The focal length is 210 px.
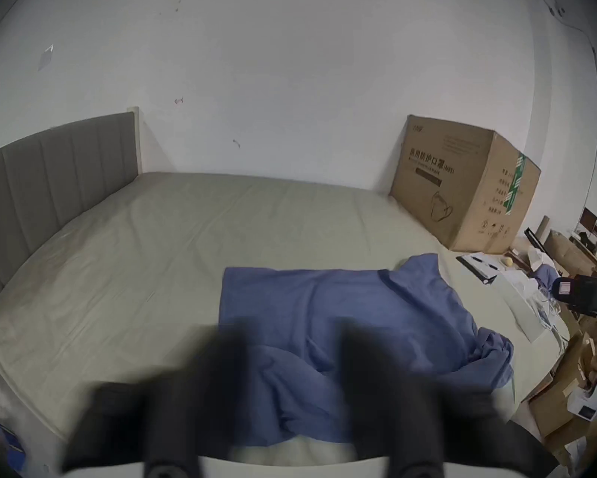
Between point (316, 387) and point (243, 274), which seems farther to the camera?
point (243, 274)

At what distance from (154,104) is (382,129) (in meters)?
1.263

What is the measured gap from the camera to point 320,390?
9.24 inches

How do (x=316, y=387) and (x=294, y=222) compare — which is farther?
(x=294, y=222)

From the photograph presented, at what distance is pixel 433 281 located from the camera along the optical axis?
0.512 m

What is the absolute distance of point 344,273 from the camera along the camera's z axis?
0.508 m

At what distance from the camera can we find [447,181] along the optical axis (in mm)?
734

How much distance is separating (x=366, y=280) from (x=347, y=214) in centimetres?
38.2

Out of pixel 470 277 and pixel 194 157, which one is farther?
pixel 194 157

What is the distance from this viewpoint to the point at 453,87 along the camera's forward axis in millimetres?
851

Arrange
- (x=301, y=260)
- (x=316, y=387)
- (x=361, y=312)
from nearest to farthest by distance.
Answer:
1. (x=316, y=387)
2. (x=361, y=312)
3. (x=301, y=260)

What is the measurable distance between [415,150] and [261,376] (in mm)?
1171

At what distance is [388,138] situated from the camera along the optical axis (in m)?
1.042

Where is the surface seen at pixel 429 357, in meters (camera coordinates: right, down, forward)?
(0.253, 0.232, 0.321)

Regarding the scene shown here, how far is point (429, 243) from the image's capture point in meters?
0.728

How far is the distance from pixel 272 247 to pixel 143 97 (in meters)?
1.111

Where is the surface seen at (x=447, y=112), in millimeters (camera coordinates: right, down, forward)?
(932, -766, 944)

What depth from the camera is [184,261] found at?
45.4cm

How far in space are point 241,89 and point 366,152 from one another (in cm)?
74.6

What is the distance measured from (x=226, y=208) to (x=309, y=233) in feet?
1.008

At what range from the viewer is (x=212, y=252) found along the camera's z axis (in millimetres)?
500

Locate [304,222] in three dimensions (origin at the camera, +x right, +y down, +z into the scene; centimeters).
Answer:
(2.0, -5.6, 70.8)

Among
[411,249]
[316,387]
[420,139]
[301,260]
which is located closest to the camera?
[316,387]
